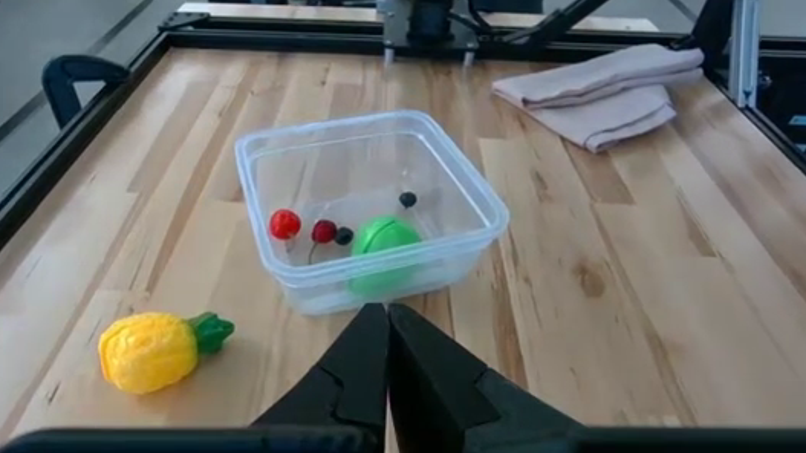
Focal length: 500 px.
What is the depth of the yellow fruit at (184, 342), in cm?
28.9
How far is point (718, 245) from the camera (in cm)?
40.7
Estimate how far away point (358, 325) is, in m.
0.093
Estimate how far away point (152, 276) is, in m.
0.381
